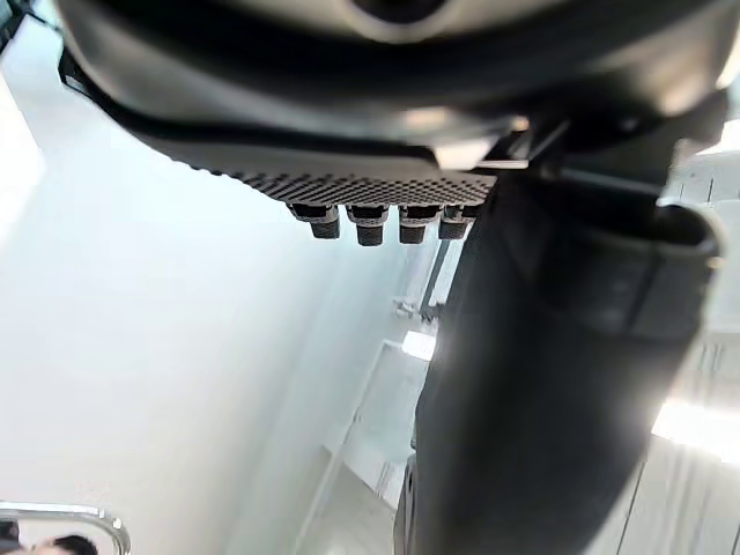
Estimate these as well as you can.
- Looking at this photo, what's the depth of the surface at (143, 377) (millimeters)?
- 1372 millimeters
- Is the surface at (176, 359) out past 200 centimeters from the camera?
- No
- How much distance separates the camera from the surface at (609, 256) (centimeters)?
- 4.1 centimeters
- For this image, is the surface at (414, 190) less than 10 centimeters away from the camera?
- Yes
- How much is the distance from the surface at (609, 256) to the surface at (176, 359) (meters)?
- 1.673 meters
